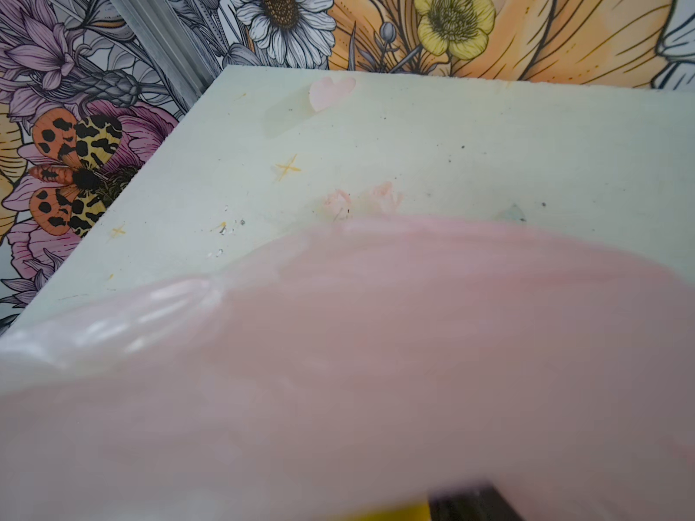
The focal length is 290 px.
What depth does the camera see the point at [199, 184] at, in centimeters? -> 30 centimeters
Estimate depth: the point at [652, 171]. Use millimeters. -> 180 millimeters
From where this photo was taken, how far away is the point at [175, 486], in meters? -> 0.16 meters
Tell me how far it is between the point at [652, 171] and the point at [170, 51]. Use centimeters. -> 50 centimeters
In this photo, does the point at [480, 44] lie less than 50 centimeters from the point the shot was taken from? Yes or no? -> yes
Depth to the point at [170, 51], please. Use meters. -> 0.39 meters
